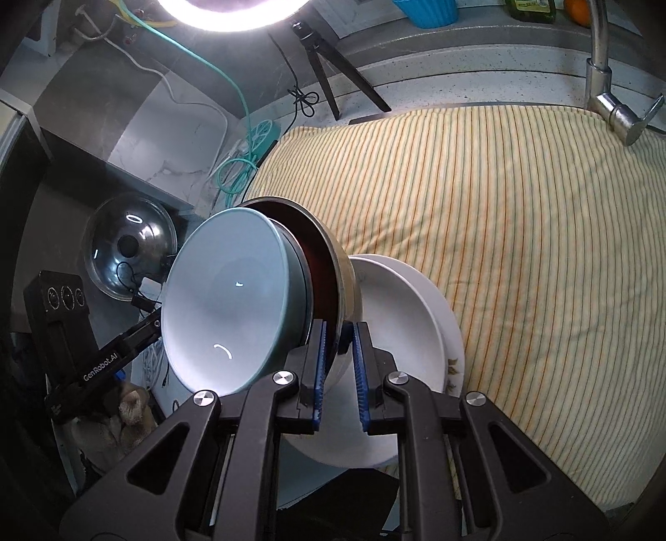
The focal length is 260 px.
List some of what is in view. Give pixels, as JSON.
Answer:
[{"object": "metal bowl", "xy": [348, 271]}]

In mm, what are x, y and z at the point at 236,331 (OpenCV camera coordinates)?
(-52, 35, 125)

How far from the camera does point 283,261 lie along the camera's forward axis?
0.118 meters

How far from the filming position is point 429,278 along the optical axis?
22.9 cm

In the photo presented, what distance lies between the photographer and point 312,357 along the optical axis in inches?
3.74

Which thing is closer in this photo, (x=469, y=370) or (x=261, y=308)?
(x=261, y=308)

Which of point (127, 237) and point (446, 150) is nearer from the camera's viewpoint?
point (446, 150)

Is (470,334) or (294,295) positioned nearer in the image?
(294,295)

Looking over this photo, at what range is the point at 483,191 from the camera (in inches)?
8.62

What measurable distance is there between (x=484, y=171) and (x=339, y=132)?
8.35 inches

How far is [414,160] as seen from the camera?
0.266 m

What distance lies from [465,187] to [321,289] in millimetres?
195

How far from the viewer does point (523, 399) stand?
15.6cm

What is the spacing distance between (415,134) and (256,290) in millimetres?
267

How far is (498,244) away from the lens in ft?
0.664

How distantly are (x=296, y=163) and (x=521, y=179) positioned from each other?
11.90 inches

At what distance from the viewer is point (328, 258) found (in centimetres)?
13.4

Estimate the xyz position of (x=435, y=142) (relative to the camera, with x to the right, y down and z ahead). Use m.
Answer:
(0.118, -0.142, 0.259)
